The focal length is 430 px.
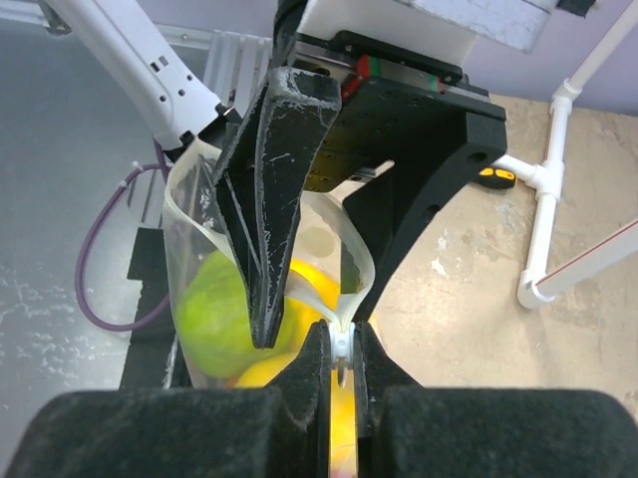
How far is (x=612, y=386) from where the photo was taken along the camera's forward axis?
1.710 feet

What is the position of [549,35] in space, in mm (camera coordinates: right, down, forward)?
(353, -312, 636)

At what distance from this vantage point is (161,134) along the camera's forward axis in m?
0.43

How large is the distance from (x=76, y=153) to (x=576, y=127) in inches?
29.98

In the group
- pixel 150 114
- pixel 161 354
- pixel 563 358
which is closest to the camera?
pixel 150 114

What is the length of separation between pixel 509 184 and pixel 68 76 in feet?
2.10

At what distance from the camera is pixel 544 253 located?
0.56 m

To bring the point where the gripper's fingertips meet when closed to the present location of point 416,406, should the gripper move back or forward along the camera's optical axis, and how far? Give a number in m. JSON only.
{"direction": "back", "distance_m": 0.114}

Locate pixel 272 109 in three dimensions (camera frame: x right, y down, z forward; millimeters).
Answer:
(-13, -38, 127)

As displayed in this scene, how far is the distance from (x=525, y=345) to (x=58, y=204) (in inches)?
23.73

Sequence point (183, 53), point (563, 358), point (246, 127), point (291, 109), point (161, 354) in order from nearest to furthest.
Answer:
point (291, 109) < point (246, 127) < point (161, 354) < point (563, 358) < point (183, 53)

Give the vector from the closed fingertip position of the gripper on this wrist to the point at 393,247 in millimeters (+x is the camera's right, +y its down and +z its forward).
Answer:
(23, -24, 37)

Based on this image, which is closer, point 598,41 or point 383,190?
point 383,190

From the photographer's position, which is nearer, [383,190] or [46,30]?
[383,190]

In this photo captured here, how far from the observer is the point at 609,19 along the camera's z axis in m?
0.61

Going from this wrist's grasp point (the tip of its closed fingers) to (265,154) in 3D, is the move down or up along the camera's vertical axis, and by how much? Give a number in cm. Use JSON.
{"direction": "up", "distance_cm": 5.5}

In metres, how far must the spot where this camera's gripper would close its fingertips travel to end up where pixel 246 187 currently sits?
0.08

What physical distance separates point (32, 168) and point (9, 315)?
18.5 cm

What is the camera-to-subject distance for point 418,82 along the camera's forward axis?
0.465 feet

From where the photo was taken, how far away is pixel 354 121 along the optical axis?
158 millimetres

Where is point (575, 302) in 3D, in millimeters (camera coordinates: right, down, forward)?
(352, 87, 566)

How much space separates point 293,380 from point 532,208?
63.2 centimetres

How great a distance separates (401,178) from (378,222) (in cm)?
2.3

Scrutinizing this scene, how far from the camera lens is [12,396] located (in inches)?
17.63

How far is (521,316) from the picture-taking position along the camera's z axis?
0.55 metres

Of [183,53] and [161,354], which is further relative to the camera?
[183,53]

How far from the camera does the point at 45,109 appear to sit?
59.3 centimetres
